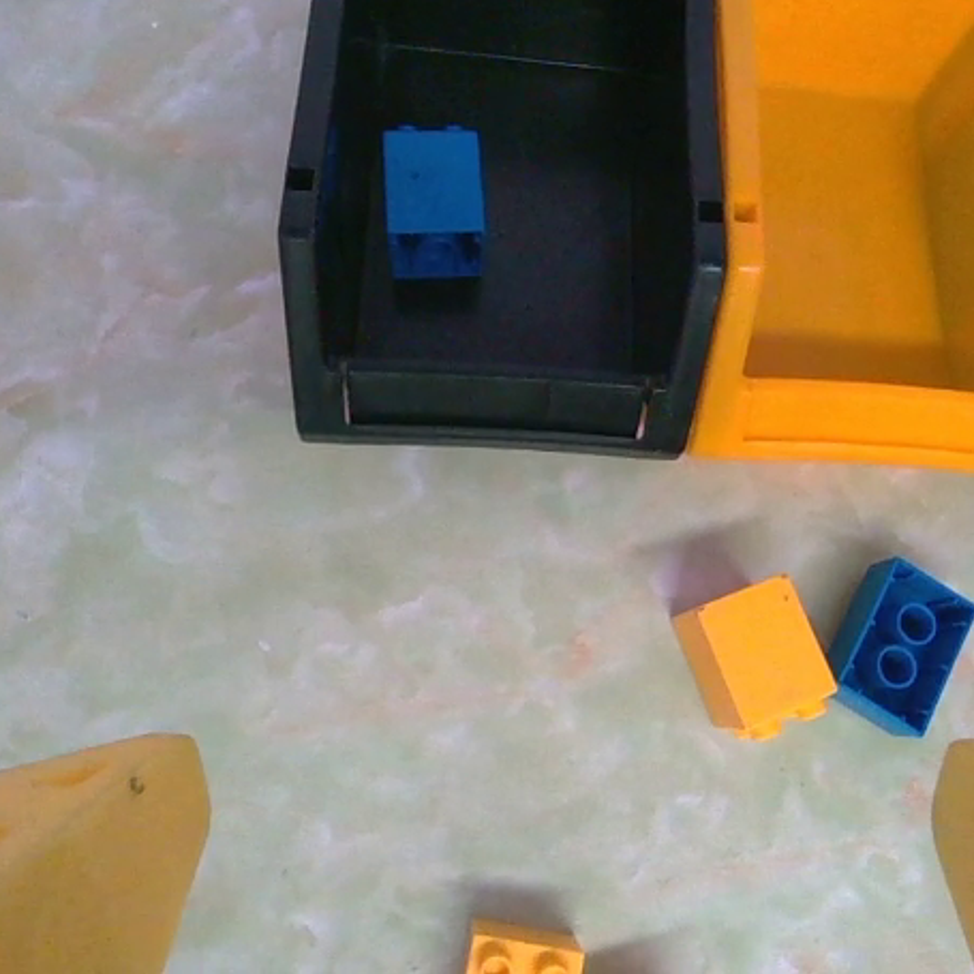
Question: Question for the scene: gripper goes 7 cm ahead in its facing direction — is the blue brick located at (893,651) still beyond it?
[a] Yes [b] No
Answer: a

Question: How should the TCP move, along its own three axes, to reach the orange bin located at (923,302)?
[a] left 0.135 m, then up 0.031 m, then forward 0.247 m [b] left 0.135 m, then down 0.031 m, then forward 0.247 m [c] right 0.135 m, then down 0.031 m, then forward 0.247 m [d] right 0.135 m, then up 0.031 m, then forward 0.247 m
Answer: c

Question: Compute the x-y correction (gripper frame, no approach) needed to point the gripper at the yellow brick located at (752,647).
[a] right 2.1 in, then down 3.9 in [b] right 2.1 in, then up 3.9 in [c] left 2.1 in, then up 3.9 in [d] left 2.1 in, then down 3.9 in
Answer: a

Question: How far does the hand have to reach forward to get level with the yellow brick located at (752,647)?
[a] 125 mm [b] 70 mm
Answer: a

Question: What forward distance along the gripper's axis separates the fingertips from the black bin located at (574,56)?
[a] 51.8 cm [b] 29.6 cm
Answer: b

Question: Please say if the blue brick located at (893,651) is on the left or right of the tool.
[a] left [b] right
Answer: b

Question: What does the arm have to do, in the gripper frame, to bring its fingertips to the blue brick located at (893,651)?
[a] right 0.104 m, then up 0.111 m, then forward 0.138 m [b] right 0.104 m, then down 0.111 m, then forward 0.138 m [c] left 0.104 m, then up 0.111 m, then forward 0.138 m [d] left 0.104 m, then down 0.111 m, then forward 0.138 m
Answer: b

